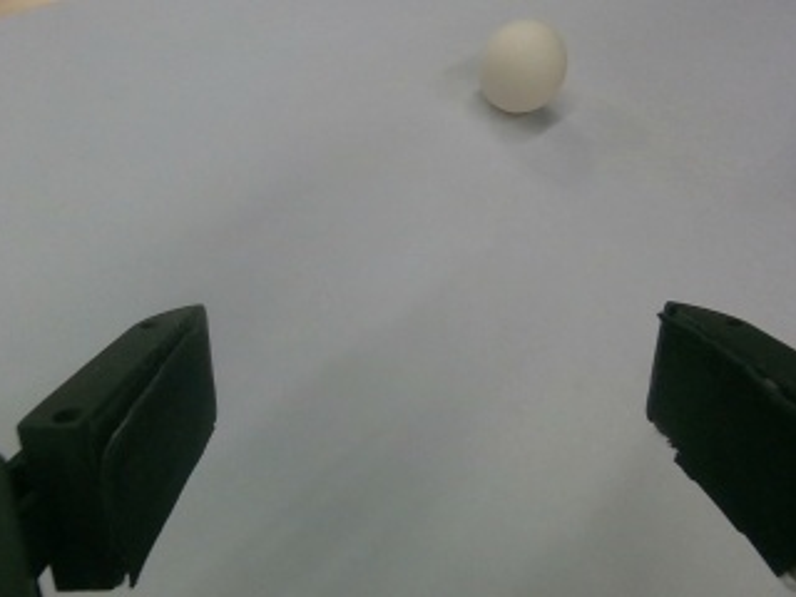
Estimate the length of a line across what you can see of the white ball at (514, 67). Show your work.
True size ≈ 3.5 cm
Endpoints: (483, 67), (565, 67)
Size in the image = 565 - 483 = 82 px
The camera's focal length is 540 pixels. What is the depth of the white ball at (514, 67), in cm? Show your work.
Depth = focal length * true size / size in the image = 540 * 3.5 / 82 = 23.0 cm
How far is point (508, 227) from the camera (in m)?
0.222
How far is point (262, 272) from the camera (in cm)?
20.2
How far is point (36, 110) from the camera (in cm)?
23.6
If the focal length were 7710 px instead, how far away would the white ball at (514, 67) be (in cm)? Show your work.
Depth = focal length * true size / size in the image = 7710 * 3.5 / 82 = 329.1 cm
